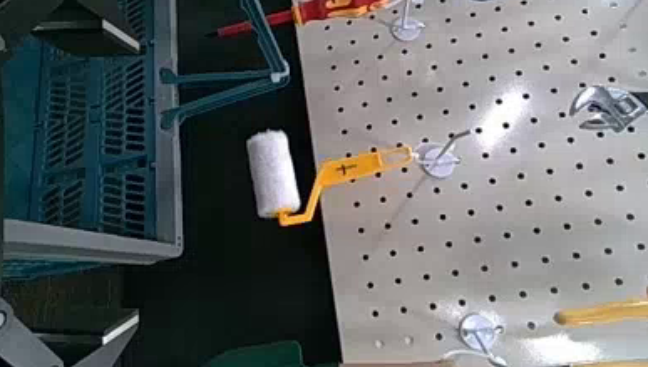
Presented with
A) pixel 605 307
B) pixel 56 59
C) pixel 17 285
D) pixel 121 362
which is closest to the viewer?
pixel 605 307

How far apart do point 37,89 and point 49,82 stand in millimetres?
14

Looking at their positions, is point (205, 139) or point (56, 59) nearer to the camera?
point (56, 59)

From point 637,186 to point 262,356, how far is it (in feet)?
1.286

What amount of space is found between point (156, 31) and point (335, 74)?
203 mm

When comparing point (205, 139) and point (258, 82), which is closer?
point (258, 82)

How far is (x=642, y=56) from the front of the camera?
394mm

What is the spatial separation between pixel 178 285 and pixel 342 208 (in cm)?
21.5

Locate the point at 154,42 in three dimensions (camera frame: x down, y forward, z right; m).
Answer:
(-0.139, 0.351, -0.167)

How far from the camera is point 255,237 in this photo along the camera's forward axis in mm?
424

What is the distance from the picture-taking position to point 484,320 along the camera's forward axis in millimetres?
356

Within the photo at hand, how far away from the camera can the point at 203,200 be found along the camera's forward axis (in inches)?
17.53

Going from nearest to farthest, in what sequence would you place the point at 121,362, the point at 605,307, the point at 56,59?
the point at 605,307 → the point at 56,59 → the point at 121,362

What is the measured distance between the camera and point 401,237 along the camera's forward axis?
388 millimetres

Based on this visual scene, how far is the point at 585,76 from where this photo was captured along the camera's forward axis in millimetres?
397

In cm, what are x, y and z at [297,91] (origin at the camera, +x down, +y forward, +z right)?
(-11.7, 45.8, -3.4)

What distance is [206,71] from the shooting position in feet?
1.606

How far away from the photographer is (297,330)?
39.3 centimetres

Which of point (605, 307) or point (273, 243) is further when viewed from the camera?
point (273, 243)

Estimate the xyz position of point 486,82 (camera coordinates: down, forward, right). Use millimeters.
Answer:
(-114, 412, 183)

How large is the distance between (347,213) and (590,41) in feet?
1.080

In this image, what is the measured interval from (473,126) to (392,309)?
0.708ft

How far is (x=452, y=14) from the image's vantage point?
1.441ft
